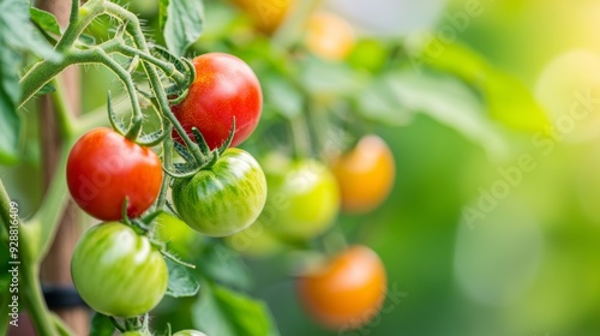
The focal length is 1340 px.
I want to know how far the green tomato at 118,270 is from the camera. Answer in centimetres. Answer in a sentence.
I'd estimate 49.6 centimetres.

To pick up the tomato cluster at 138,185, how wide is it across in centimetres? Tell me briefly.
Around 6.4 centimetres, I'd say.

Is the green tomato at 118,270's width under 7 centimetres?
Yep.

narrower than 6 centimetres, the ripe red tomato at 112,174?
Yep.

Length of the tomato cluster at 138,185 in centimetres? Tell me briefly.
Maybe 10.6 centimetres.

